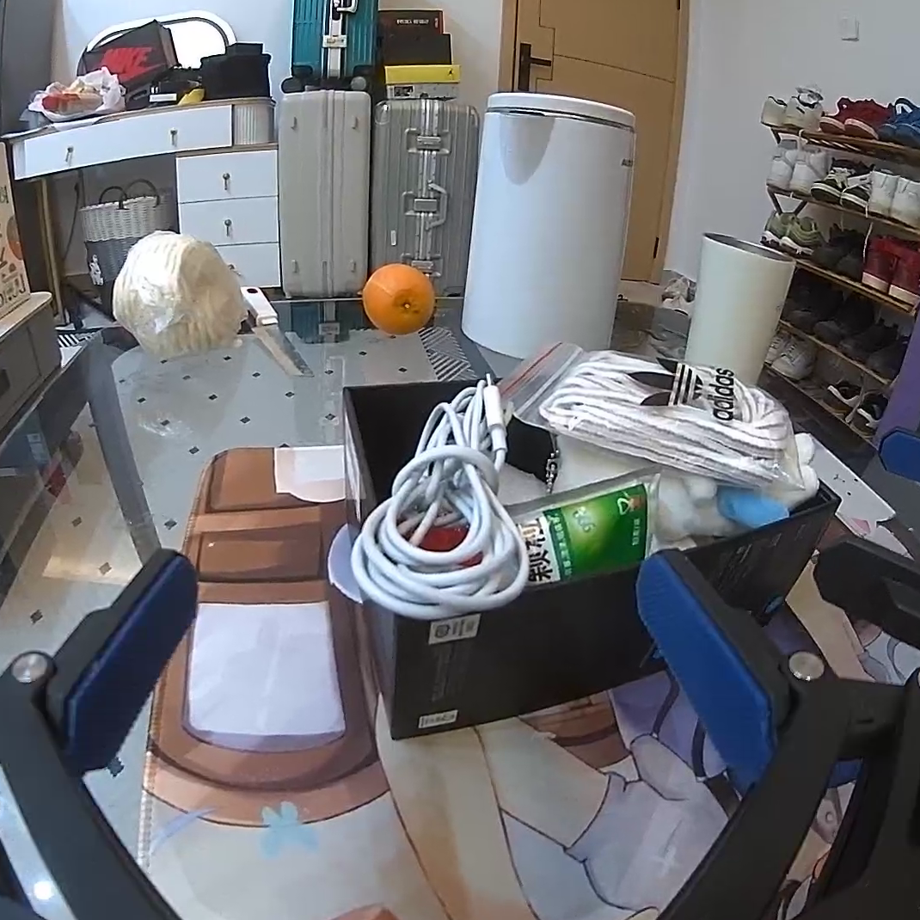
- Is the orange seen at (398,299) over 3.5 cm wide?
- yes
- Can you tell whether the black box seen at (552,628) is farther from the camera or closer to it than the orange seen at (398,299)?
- closer
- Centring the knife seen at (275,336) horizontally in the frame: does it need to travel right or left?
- right
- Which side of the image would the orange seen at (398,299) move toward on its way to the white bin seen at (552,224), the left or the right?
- right
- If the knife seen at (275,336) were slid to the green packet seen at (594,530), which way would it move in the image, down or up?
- down
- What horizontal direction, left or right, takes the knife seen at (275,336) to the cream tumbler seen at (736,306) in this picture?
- right
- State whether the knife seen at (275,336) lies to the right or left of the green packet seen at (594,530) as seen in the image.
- left
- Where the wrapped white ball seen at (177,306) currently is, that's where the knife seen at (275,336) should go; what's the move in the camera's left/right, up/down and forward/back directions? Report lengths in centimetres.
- left by 5.9 cm, up by 1.6 cm, back by 8.1 cm
